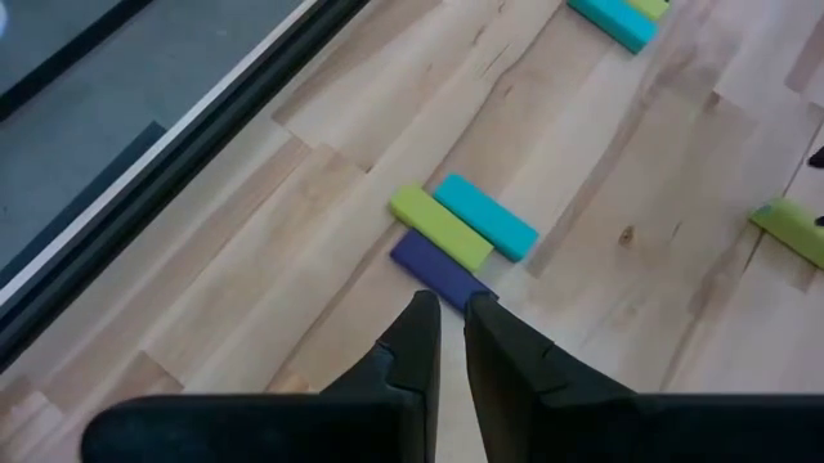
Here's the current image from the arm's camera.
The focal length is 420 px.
| the yellow-green block at <419, 211> - width | 1 inch. |
| distance camera to the yellow-green block at <419, 211> | 11 inches. |
| longest extent of the yellow-green block at <419, 211> | 3 inches. |
